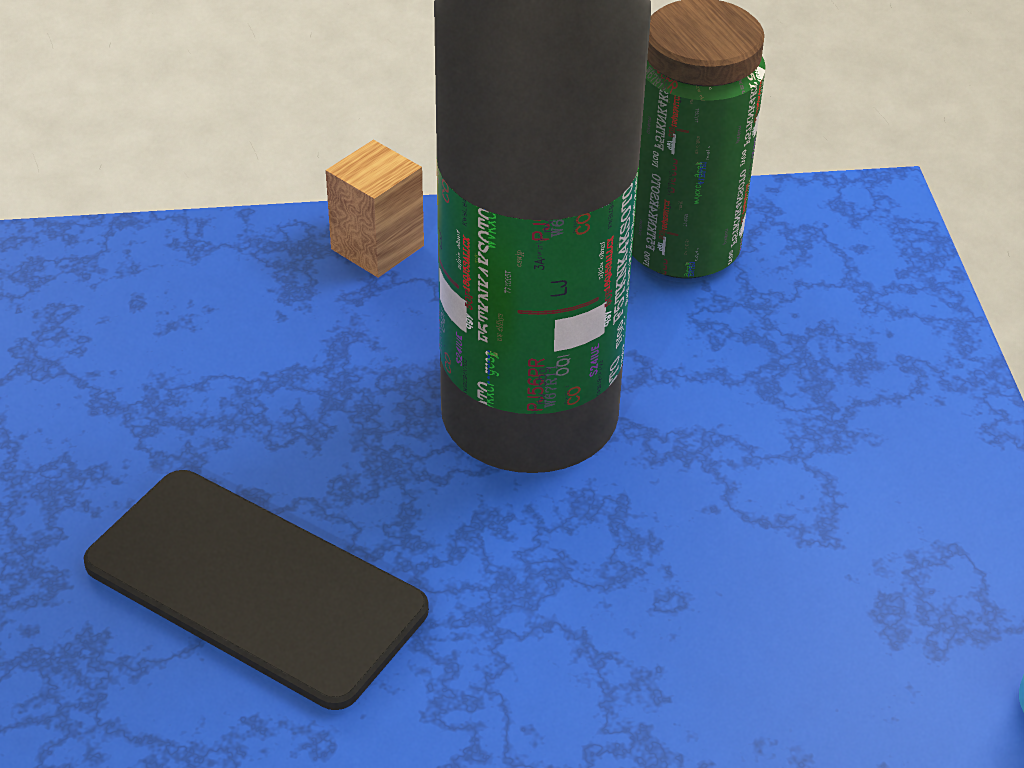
**Distance between the phone at (258, 588) and point (533, 346) please
A) 30.8 cm
B) 16.2 cm**
B)

**From this vantage point, how far off is the phone at (258, 588)?
A) 80.4 cm
B) 134.4 cm**
A)

**Compare the depth of the block at (375, 207) and point (533, 346); which is closer to the camera?
A) point (533, 346)
B) the block at (375, 207)**
A)

**How far does the camera sit from the jar at (697, 136)?
A) 169.7 cm
B) 89.8 cm
C) 47.5 cm**
B)

**Range to point (665, 79)?
A) 88.8 cm
B) 172.0 cm**
A)

**I'd like the distance from the camera to point (536, 515).
A) 21.8 cm
B) 43.0 cm
C) 84.9 cm**
C)

**Point (440, 133) is how far from the camera?
A) 76.6 cm
B) 132.9 cm
C) 44.1 cm
D) 25.4 cm**
A)

